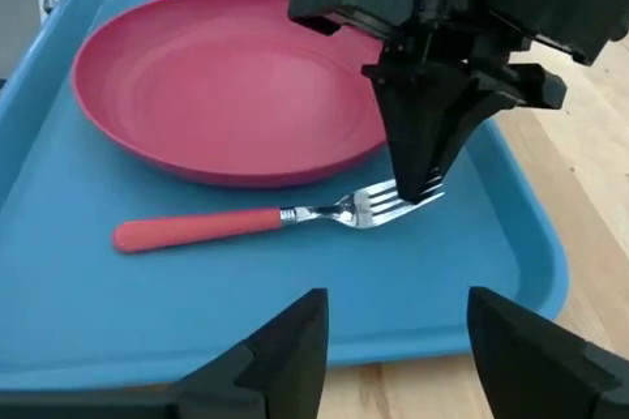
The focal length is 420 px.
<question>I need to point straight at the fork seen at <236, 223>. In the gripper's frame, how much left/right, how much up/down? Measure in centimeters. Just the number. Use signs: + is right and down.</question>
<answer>-8.1, 2.7</answer>
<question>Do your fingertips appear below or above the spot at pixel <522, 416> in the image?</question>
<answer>above</answer>
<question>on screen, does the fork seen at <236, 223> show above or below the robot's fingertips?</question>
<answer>above</answer>
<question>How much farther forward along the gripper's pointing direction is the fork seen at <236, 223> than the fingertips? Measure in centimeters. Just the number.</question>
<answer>13.9</answer>
